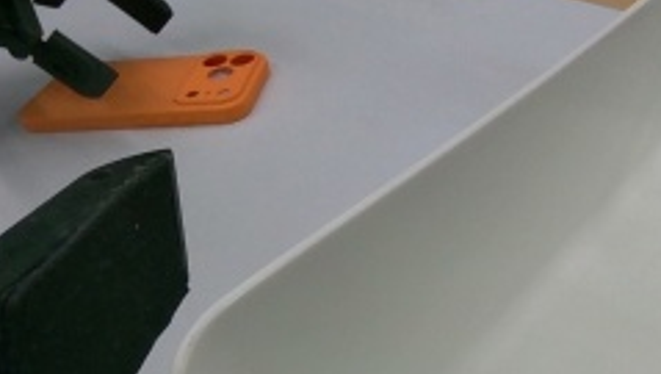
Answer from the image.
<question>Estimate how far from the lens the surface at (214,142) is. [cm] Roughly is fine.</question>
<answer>The depth is 36 centimeters.</answer>
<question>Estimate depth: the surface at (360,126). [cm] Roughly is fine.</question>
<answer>I'd say 35 centimeters.</answer>
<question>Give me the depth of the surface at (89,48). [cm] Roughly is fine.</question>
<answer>Roughly 50 centimeters from the viewpoint.</answer>
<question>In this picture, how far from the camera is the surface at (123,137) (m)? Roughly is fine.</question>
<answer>Roughly 0.38 meters.</answer>
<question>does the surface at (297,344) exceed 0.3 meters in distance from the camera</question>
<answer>No.</answer>
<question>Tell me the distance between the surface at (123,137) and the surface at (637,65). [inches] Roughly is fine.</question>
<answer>Just about 12 inches.</answer>
